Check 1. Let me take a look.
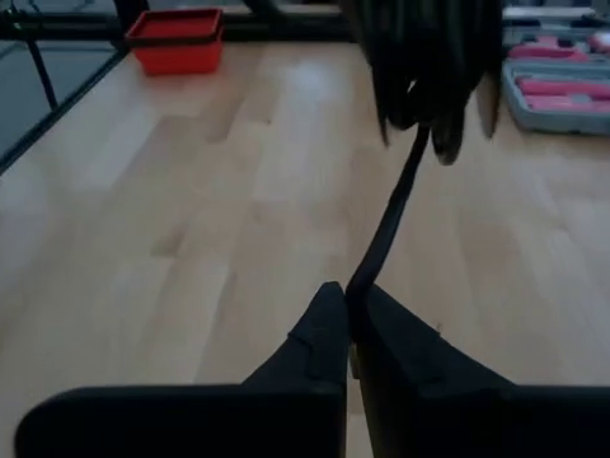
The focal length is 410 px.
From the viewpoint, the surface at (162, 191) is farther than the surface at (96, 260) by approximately 5.7 centimetres.
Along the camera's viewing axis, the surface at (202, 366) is 24.6 centimetres out.
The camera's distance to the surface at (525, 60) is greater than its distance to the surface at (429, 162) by 10.8 centimetres.
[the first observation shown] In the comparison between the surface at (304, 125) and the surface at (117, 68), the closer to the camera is the surface at (304, 125).
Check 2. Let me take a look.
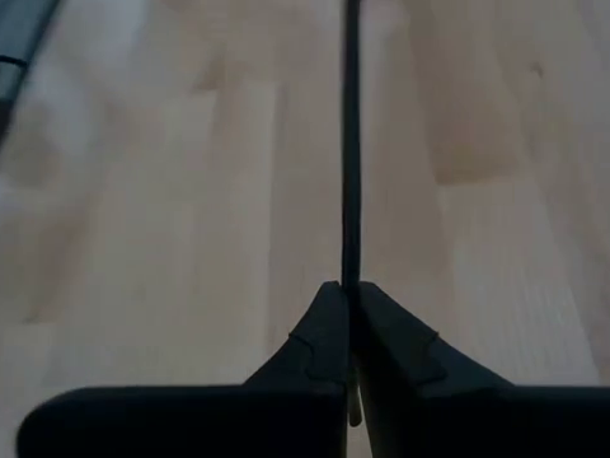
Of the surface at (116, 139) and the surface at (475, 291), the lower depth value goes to the surface at (475, 291).
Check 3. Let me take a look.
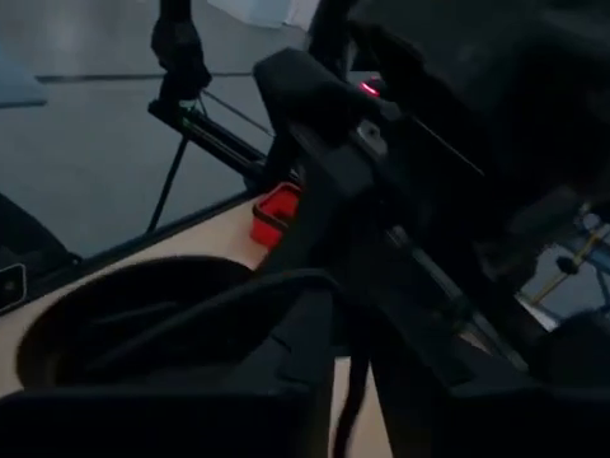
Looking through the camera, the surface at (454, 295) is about 11.5 centimetres away.
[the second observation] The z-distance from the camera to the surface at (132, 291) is 21.8 centimetres.
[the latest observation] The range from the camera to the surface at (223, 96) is 297.4 centimetres.
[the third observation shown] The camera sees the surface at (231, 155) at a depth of 71.0 centimetres.
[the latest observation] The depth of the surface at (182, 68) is 69.3 centimetres.
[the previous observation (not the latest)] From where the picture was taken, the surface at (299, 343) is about 7.2 centimetres away.
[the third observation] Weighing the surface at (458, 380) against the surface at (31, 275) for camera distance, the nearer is the surface at (458, 380).
